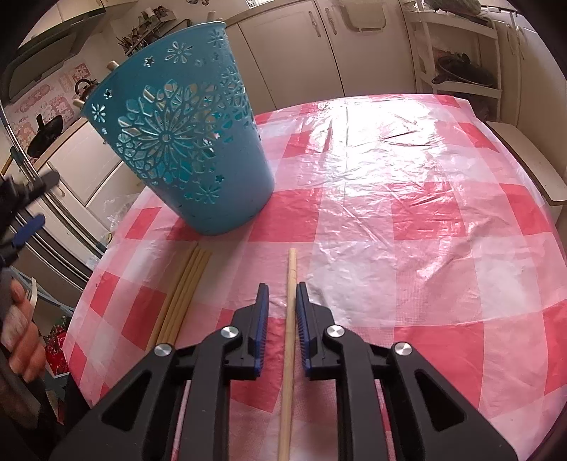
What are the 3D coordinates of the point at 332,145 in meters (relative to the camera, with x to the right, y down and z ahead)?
(0.053, -0.101, 0.221)

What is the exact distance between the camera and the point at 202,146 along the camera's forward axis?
129mm

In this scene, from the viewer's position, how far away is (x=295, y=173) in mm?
210

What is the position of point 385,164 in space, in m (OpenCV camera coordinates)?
(0.092, -0.066, 0.175)

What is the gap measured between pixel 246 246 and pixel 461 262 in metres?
0.16

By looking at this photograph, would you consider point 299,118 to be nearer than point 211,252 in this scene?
No

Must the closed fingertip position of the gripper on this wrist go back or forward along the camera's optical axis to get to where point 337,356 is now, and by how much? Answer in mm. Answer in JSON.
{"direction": "back", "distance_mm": 60}

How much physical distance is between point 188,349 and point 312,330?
1.97 inches

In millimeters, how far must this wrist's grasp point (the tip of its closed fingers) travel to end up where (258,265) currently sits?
37

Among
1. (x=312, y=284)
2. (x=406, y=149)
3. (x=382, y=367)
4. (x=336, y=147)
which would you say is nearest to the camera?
(x=382, y=367)

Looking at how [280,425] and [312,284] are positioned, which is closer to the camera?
[280,425]

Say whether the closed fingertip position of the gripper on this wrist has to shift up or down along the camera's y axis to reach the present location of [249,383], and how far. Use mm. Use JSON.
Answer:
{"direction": "down", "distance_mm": 47}

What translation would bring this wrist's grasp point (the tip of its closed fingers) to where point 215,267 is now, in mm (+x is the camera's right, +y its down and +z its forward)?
(-56, -12, 39)

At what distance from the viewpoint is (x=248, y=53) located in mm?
771

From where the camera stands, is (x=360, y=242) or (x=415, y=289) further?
(x=360, y=242)

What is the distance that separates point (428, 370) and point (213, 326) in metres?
0.13

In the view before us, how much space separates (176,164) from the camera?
0.423 feet

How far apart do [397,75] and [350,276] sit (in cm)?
108.3

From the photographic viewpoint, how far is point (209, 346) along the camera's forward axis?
0.07m

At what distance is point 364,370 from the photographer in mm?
56

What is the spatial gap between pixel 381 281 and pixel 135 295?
22.2cm

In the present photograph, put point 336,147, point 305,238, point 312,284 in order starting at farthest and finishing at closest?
point 336,147 > point 305,238 > point 312,284

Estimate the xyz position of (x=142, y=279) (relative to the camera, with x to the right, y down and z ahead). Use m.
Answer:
(-0.148, 0.044, 0.191)

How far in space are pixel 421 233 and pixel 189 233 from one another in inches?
8.16

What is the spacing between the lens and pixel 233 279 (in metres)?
0.16

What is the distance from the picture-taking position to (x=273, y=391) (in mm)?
97

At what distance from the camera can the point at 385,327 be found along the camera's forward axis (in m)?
0.10
